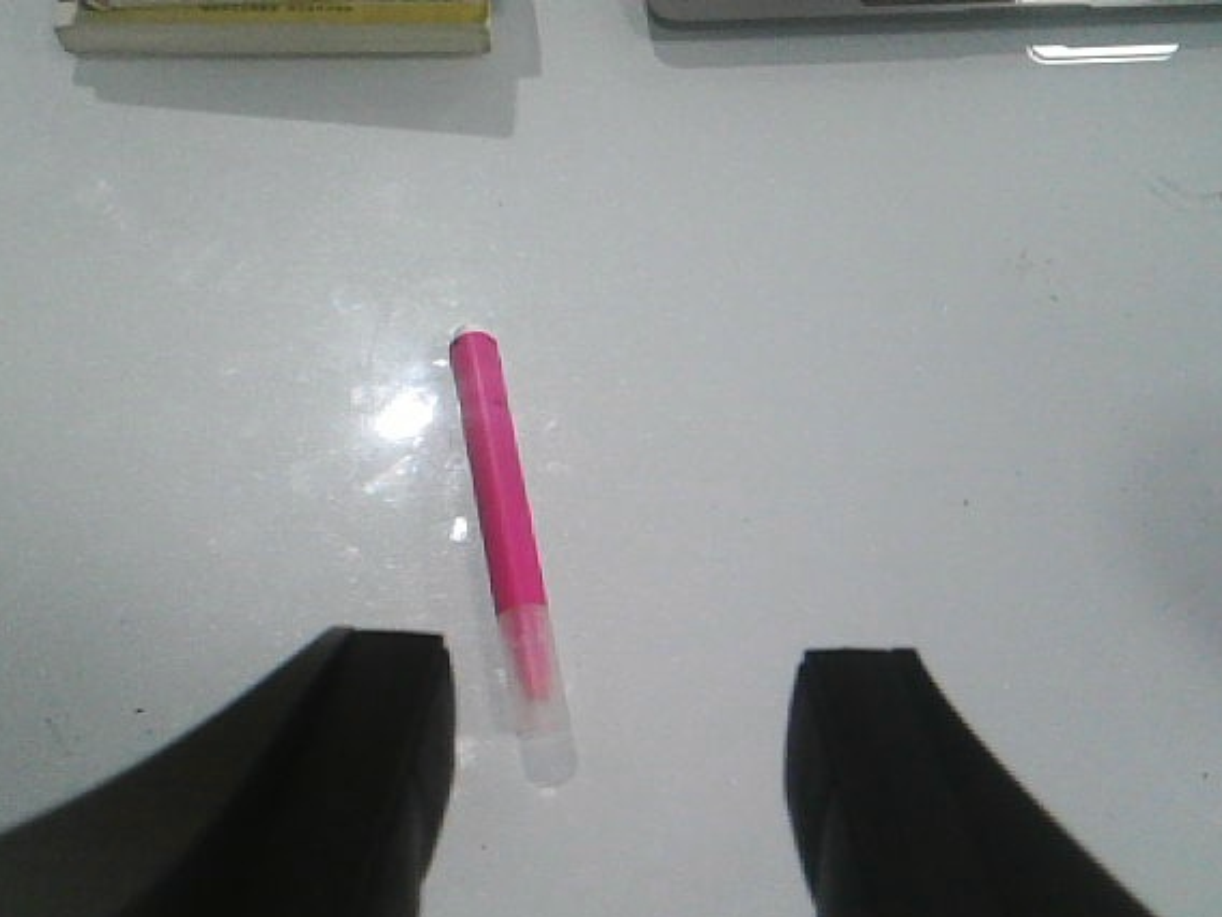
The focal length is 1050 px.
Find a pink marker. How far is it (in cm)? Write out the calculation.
Location: (491, 440)
Edges: (472, 330), (552, 784)
Apparent size = √((552 − 472)² + (784 − 330)²) = 461 px
Actual size ≈ 14.0 cm
Distance = focal length × actual size / apparent size = 1050 × 14.0 / 461 = 31.9 cm
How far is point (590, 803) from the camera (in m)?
0.292
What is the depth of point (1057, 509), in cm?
34.2
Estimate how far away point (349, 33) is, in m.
0.389
